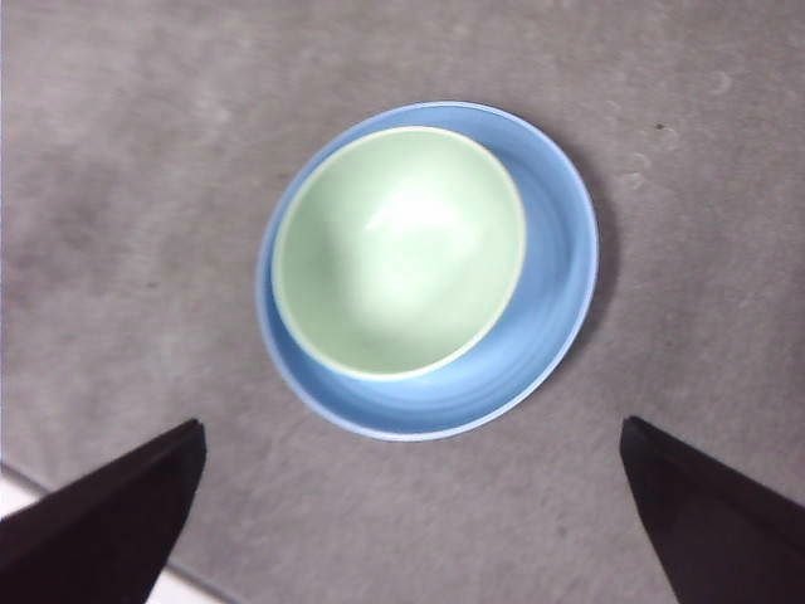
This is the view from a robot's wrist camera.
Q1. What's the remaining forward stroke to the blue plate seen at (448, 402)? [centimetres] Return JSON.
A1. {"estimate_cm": 16.9}

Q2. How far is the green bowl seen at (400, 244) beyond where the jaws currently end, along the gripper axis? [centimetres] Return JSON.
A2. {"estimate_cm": 23.8}

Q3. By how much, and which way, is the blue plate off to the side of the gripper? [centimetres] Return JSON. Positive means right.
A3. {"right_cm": 1.9}

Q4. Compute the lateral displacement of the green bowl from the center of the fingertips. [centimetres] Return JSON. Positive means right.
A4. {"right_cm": -0.8}

